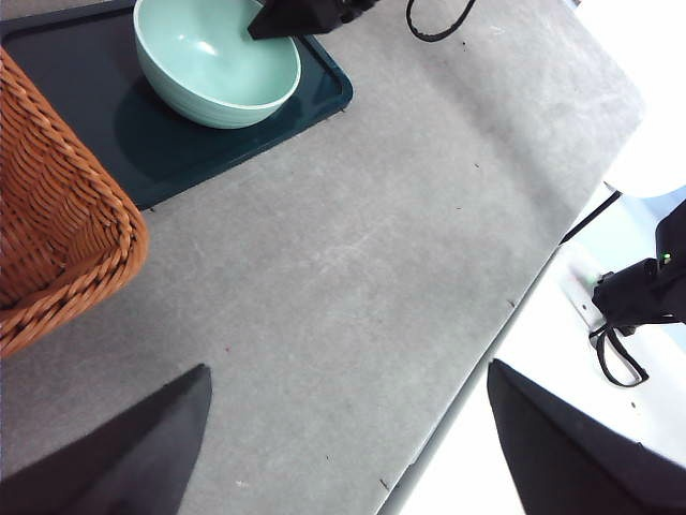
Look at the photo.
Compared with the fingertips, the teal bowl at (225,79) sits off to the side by 4.2 in to the left.
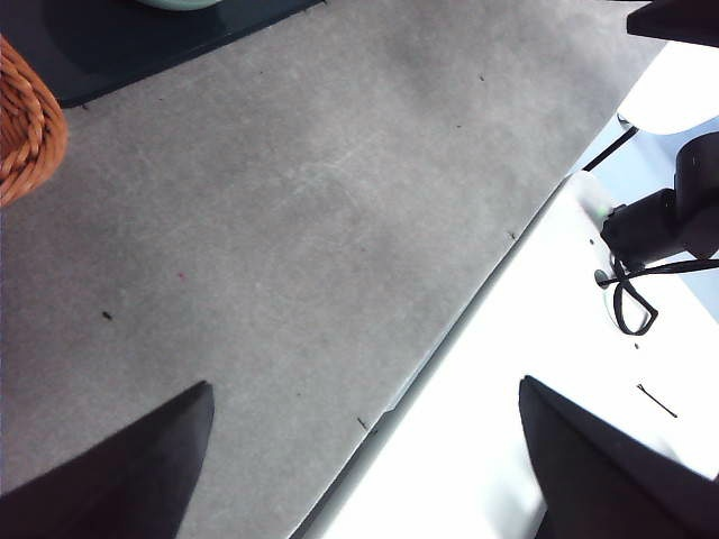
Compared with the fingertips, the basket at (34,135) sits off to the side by 5.5 in to the left.
